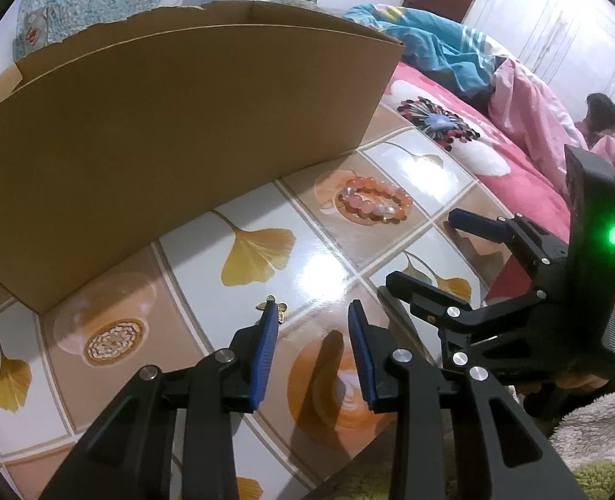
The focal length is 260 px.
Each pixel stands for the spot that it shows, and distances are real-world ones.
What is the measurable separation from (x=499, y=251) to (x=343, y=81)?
214 millimetres

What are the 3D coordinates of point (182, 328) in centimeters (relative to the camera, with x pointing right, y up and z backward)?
(-6.3, -4.0, -11.6)

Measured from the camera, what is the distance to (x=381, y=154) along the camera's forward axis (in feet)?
0.78

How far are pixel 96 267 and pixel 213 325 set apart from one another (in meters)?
0.08

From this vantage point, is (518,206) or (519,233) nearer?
(519,233)

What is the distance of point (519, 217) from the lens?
0.554 feet

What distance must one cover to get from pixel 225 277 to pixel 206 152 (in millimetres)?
68

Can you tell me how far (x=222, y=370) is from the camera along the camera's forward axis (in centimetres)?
7.1

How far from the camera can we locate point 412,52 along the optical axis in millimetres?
487

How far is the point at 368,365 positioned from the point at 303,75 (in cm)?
14.0

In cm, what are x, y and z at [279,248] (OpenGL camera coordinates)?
(-1.7, 0.1, -15.7)

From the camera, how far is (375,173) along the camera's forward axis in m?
0.22

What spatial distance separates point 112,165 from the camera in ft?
0.27

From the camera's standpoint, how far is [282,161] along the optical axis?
17.4 centimetres

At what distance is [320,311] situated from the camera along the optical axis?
140 millimetres

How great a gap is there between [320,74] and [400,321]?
15.5 cm

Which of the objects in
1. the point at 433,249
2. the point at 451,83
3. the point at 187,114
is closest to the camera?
the point at 187,114

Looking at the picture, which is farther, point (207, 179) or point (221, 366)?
point (207, 179)

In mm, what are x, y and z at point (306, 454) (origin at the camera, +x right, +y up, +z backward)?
(-1, -99, -96)

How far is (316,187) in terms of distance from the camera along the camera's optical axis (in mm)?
193

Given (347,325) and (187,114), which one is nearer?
(187,114)

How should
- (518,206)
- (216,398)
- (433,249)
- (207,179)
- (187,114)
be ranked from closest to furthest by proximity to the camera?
1. (216,398)
2. (187,114)
3. (207,179)
4. (433,249)
5. (518,206)

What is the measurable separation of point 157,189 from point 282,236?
0.08 metres
